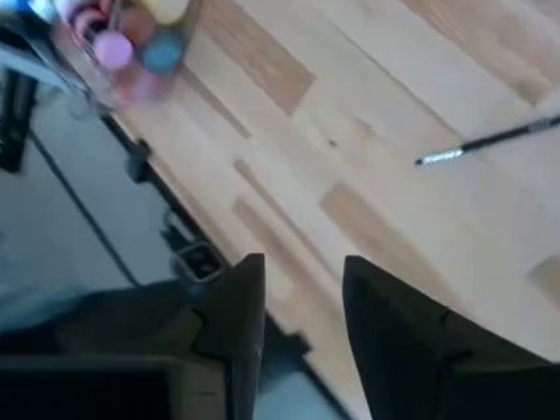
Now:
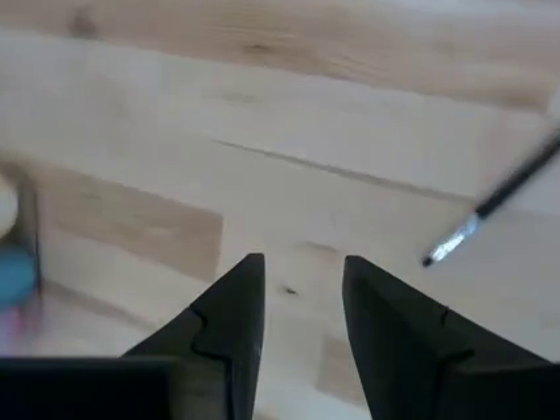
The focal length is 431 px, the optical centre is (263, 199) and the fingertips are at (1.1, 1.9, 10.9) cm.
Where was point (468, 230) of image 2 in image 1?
[450, 155]
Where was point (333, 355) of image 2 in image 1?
[337, 192]
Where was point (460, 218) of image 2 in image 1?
[450, 145]
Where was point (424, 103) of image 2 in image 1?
[470, 65]
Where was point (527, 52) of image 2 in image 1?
[547, 63]
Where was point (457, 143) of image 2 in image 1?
[474, 100]
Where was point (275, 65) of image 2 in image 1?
out of view
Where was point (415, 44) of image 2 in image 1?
[487, 24]
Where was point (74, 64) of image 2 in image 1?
out of view
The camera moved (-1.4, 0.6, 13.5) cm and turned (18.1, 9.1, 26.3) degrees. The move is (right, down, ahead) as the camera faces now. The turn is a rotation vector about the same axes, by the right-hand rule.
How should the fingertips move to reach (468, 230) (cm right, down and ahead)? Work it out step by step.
In image 1: (450, 155)
Lens distortion: small
Corrected for the turn = (450, 155) rotated by (-18.1, -9.1, -26.3) degrees = (368, 227)
Shift in x = 368 − 468 = -100 px
Pixels from centre = 368 − 263 = 105 px
Depth = (focal length × move right − pixels from centre × move ahead) / shift = (431 × (-1.4) − 105 × 13.5) / (-100) = (-603.4 − 1417.5) / (-100) = -2020.9 / (-100) = 20.2 cm
Right of the camera = (x − centre x) × depth / focal length = (468 − 263) × 20.2 / 431 = 9.6 cm
Down from the camera = (y − centre y) × depth / focal length = (230 − 199) × 20.2 / 431 = 1.5 cm
From the fingertips = (right, down, depth) − fingertips = (9.6, 1.5, 20.2) − (1.1, 1.9, 10.9) = (8.5, -0.4, 9.3) cm
If I closed now, would that point be between the fingertips? no
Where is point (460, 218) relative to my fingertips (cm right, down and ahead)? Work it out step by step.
In image 1: (450, 145)
Lens distortion: small
Corrected for the turn = (450, 145) rotated by (-18.1, -9.1, -26.3) degrees = (363, 219)
Shift in x = 363 − 460 = -97 px
Pixels from centre = 363 − 263 = 100 px
Depth = (focal length × move right − pixels from centre × move ahead) / shift = (431 × (-1.4) − 100 × 13.5) / (-97) = (-603.4 − 1350) / (-97) = -1953.4 / (-97) = 20.1 cm
Right of the camera = (x − centre x) × depth / focal length = (460 − 263) × 20.1 / 431 = 9.2 cm
Down from the camera = (y − centre y) × depth / focal length = (218 − 199) × 20.1 / 431 = 0.9 cm
From the fingertips = (right, down, depth) − fingertips = (9.2, 0.9, 20.1) − (1.1, 1.9, 10.9) = (8.1, -1.0, 9.2) cm
If I closed now, would that point be between the fingertips? no
